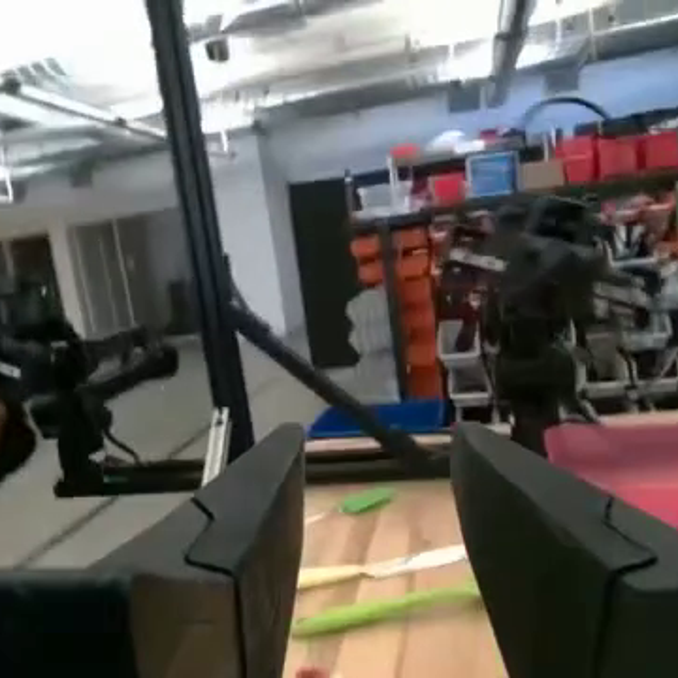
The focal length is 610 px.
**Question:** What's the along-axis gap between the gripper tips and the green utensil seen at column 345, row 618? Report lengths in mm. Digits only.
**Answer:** 264

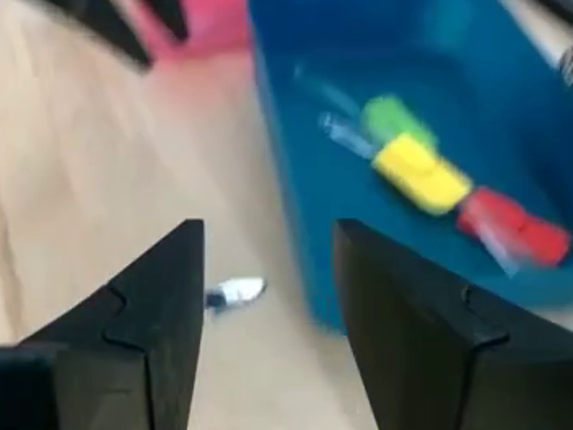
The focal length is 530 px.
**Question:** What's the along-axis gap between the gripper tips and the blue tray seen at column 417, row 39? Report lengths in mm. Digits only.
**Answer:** 356

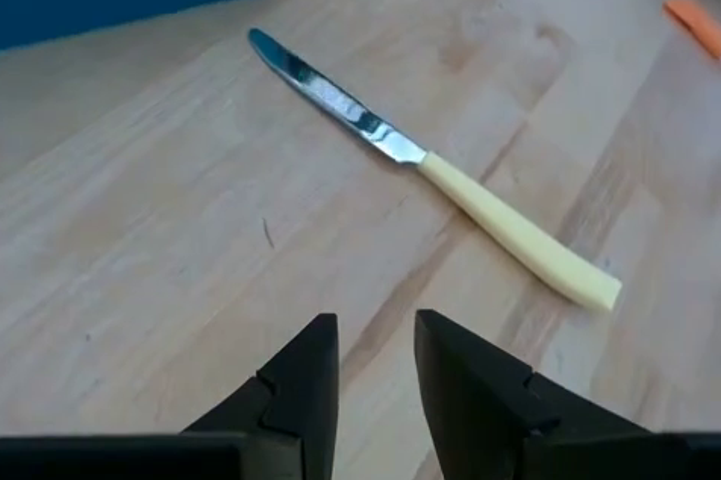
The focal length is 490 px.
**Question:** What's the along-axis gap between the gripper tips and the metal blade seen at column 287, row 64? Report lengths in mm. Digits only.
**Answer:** 157

